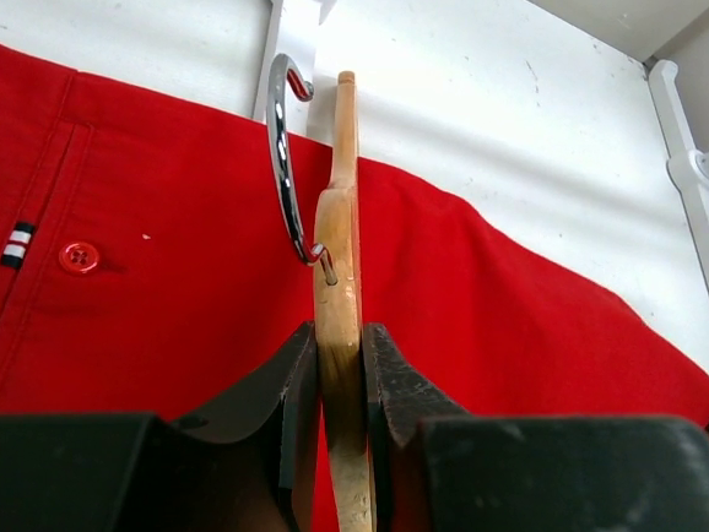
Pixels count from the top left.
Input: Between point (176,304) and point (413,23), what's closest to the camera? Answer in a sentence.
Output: The closer one is point (176,304).
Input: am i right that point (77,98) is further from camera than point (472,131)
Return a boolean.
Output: false
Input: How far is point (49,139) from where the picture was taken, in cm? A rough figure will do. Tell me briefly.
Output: Estimated at 22 centimetres.
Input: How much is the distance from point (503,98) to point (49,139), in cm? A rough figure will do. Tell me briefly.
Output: Just about 39 centimetres.
